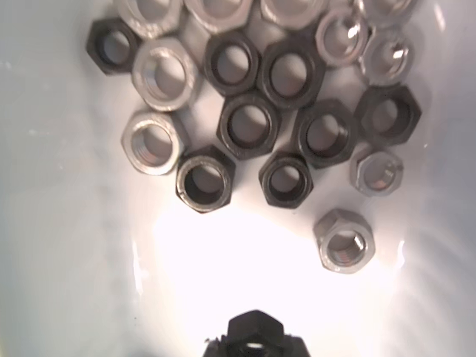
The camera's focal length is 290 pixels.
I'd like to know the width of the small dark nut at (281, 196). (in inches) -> Close to 0.8 in.
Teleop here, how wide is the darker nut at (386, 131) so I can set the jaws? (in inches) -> 1.0 in, roughly.
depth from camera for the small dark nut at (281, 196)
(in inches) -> 4.9 in.
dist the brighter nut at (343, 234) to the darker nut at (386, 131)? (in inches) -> ~1.8 in
